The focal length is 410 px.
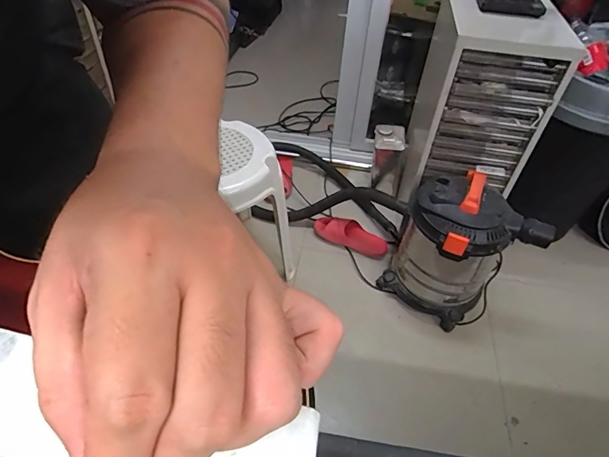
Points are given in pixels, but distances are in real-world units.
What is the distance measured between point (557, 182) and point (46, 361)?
1564 mm

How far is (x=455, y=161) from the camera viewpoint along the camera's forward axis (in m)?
1.174

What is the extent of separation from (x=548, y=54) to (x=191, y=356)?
1.066 m

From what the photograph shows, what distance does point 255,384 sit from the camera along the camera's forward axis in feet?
0.417

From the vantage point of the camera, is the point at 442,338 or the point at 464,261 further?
the point at 442,338

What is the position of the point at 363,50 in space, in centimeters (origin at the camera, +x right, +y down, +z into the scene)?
(21.4, -64.5, 146.8)

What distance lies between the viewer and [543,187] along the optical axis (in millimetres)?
1445

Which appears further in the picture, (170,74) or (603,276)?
(603,276)

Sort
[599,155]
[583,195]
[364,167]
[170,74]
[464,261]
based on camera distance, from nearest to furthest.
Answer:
[170,74] < [464,261] < [599,155] < [583,195] < [364,167]

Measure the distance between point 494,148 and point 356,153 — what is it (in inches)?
25.03

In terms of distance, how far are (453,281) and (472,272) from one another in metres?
0.057

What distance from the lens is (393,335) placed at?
121.1cm

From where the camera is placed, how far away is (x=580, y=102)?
3.453 ft

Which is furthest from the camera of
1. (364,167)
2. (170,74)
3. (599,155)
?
(364,167)

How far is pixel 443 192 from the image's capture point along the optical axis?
1.049 metres

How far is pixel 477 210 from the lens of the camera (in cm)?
97.9

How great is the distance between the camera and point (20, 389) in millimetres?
168

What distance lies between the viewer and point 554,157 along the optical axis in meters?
1.265

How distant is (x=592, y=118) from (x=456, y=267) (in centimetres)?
52.2

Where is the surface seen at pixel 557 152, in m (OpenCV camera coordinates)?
(0.767, -0.231, 1.229)

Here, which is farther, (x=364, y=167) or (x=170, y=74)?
(x=364, y=167)

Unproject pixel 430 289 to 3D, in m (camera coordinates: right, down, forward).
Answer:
(0.352, 0.170, 1.135)

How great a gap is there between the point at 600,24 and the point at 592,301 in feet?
2.710
